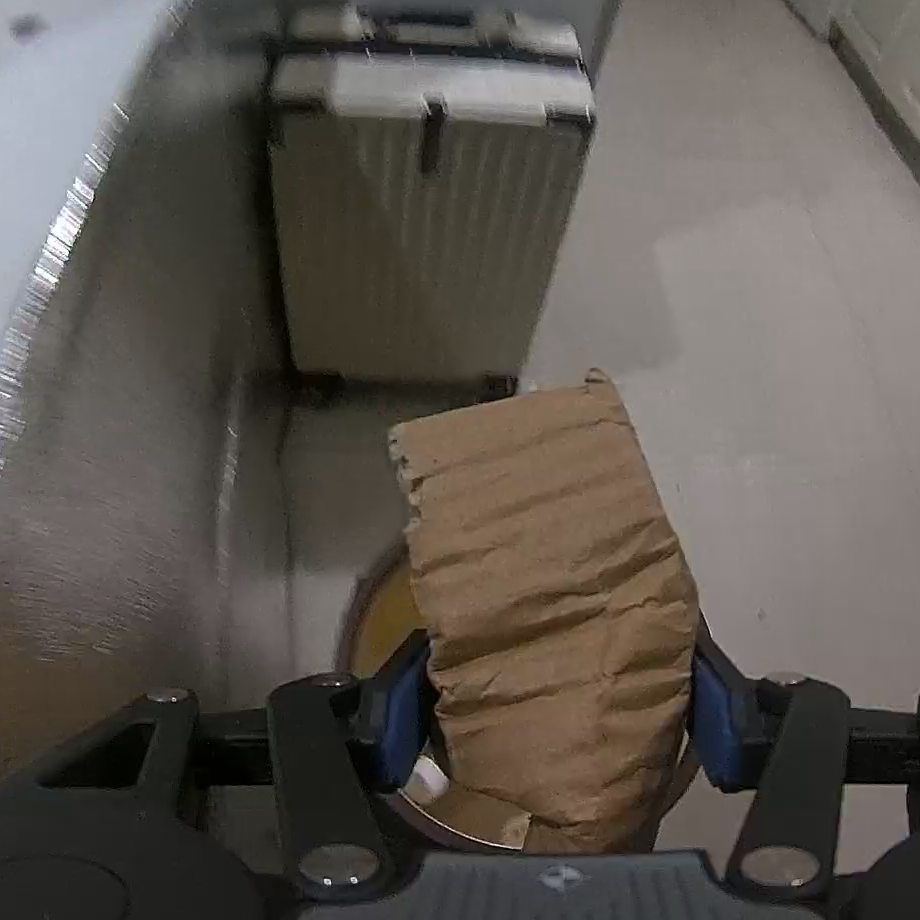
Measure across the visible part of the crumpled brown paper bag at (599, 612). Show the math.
Real size ≈ 4.8 cm
Edges: (423, 626), (698, 605)
Size in the image = √((698 − 423)² + (626 − 605)²) = 276 px
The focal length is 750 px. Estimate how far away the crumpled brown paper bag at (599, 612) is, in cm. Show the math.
Distance from the camera = focal length × real size ÷ size in the image = 750 × 4.8 ÷ 276 = 13.0 cm
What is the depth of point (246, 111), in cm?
60.2
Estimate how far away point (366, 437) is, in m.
1.086
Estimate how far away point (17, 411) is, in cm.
22.7
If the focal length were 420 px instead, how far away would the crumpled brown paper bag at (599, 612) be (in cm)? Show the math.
Distance from the camera = focal length × real size ÷ size in the image = 420 × 4.8 ÷ 276 = 7.3 cm
